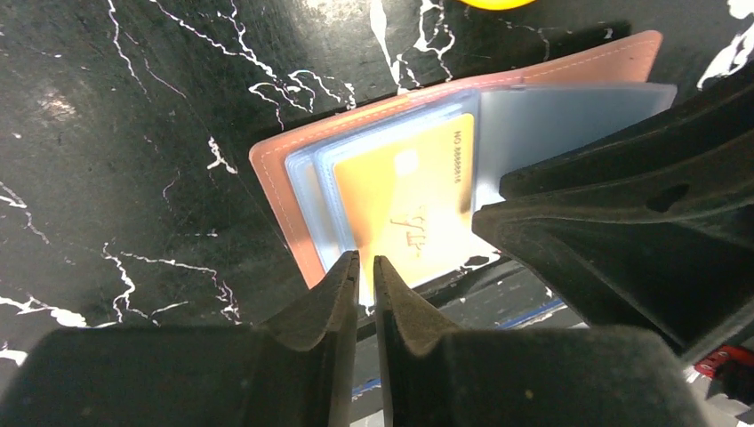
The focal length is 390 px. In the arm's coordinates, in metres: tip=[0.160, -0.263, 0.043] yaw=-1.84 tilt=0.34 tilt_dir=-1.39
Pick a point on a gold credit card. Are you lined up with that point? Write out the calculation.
Gold credit card: at (410, 205)
Spot straight below the gripper: (354, 238)
Gap right in the image ≈ 0.024 m
Gap up in the image ≈ 0.012 m
Image right, in the arm's axes = (cos(yaw), sin(yaw)) = (cos(-1.84), sin(-1.84)) = (-0.266, -0.964)
Image up, in the arm's axes = (-sin(yaw), cos(yaw)) = (0.964, -0.266)
Move = gap right * image right + gap up * image up = 0.024 * (-0.266, -0.964) + 0.012 * (0.964, -0.266) = (0.005, -0.026) m
New position = tip + move = (0.160, -0.263) + (0.005, -0.026) = (0.165, -0.289) m
Distance to move = sqrt(0.005^2 + (-0.026)^2) = 0.026 m
Lined up (within 0.02 m)? 0.026 >= 0.02, so no
